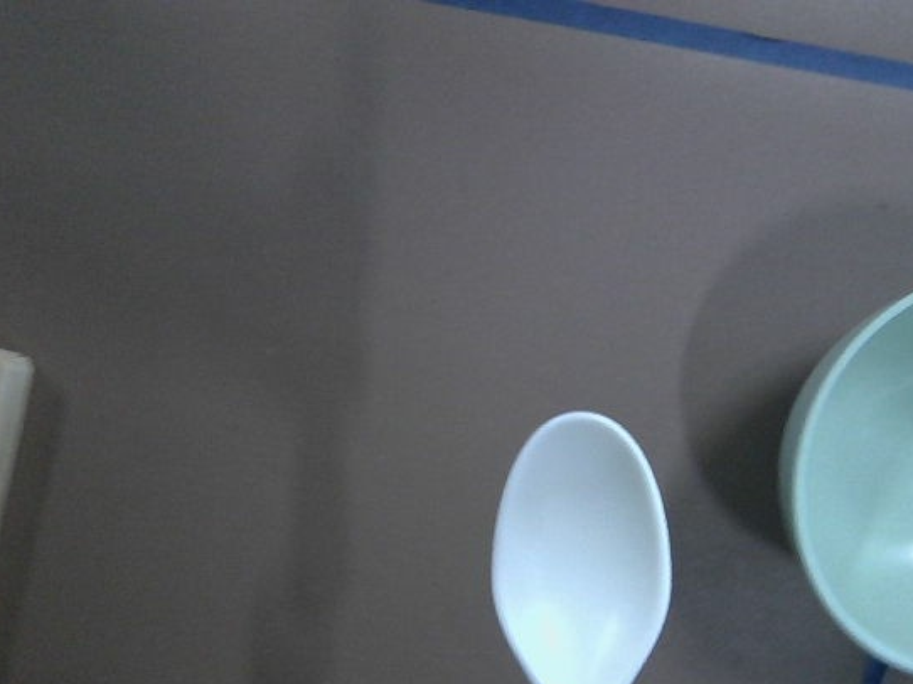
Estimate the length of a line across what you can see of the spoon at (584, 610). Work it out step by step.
Physical size ~ 3.4 cm
Edges: (497, 610), (666, 610)
Apparent size = 666 - 497 = 169 px
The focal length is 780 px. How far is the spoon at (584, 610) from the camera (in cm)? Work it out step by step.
Depth = focal length * physical size / apparent size = 780 * 3.4 / 169 = 15.7 cm
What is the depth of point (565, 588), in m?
0.160
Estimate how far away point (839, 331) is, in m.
0.307
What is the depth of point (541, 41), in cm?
28.9
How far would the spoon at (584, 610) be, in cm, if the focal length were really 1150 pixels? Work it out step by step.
Depth = focal length * physical size / apparent size = 1150 * 3.4 / 169 = 23.1 cm
